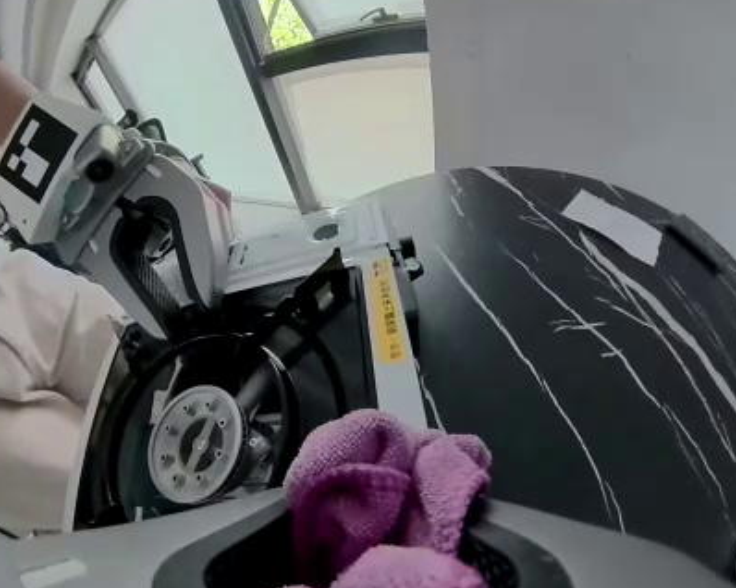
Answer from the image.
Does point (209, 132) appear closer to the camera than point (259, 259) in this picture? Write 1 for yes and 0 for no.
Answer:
0
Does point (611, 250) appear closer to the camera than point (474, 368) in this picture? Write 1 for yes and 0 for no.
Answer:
0
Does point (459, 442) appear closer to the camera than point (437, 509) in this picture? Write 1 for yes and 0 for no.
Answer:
0
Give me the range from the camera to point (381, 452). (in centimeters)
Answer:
7.8
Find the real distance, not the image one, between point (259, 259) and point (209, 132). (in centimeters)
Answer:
197.7
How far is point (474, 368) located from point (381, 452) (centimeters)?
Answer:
15.6
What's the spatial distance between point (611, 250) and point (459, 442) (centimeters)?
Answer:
33.2
